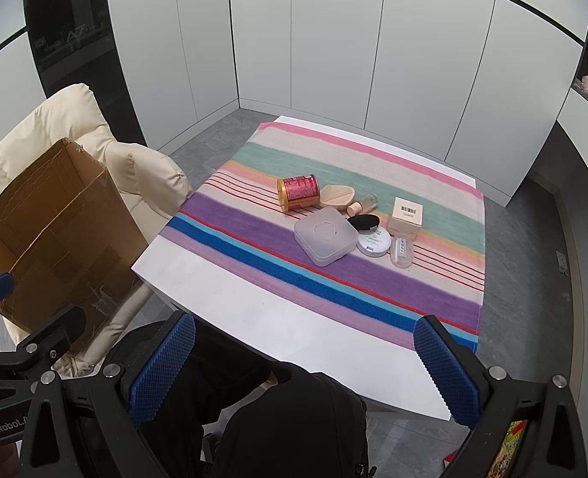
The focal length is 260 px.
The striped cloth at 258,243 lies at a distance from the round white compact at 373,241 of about 183 mm.
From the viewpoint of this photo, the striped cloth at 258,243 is 420 mm away.
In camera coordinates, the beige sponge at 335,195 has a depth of 454 mm.
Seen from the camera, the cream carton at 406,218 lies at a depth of 393 mm.
